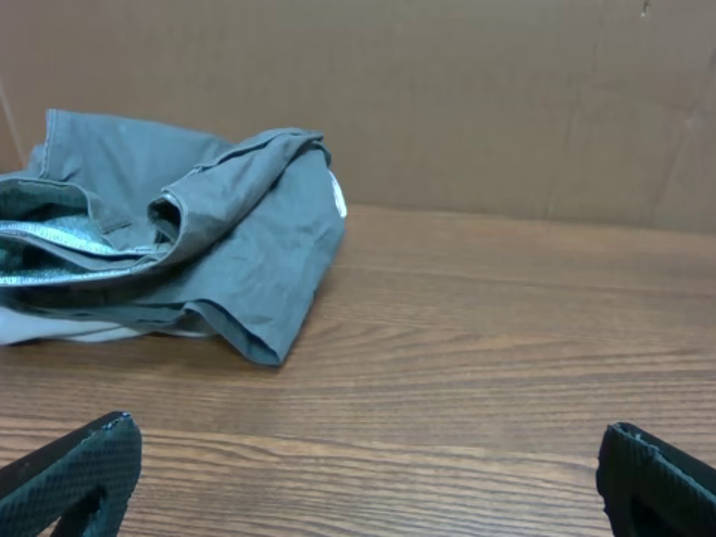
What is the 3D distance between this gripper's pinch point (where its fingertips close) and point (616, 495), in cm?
4.7

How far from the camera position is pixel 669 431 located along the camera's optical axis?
321 millimetres

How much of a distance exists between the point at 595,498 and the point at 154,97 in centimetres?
57.8

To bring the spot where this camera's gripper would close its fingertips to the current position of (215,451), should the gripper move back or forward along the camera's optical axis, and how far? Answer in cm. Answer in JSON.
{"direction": "forward", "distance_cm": 19.3}

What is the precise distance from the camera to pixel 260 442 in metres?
0.296

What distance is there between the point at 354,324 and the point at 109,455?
0.320m

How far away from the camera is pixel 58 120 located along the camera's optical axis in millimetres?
407

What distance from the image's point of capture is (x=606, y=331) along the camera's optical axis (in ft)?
1.364

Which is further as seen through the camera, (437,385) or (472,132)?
(472,132)

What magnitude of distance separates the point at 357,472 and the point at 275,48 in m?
0.449

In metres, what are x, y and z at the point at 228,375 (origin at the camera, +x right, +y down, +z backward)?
(-0.091, 0.075, -0.344)

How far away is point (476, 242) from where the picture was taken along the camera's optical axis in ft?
1.803

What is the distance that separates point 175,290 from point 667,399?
358mm

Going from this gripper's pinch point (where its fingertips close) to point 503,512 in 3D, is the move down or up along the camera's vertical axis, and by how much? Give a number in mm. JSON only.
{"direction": "down", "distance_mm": 101}

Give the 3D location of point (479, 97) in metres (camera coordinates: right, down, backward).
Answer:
(0.140, -0.197, -0.554)

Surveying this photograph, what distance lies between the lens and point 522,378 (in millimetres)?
359

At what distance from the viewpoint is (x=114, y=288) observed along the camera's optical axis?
12.43 inches

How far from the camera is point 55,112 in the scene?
1.341 feet

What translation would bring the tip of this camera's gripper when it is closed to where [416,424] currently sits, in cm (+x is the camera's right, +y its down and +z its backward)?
(3.7, 6.8, -22.0)

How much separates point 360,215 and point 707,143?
17.18 inches

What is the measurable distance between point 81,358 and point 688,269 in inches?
23.63

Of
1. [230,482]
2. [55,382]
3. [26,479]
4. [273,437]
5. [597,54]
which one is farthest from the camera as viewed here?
[597,54]

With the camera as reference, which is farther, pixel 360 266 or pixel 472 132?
pixel 472 132

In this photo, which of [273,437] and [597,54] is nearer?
[273,437]

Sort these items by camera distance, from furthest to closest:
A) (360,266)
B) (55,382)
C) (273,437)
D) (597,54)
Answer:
(597,54) > (360,266) > (55,382) > (273,437)

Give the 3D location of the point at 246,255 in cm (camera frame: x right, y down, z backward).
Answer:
(-7.7, -0.9, -34.0)

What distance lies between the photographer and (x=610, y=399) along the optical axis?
345 mm
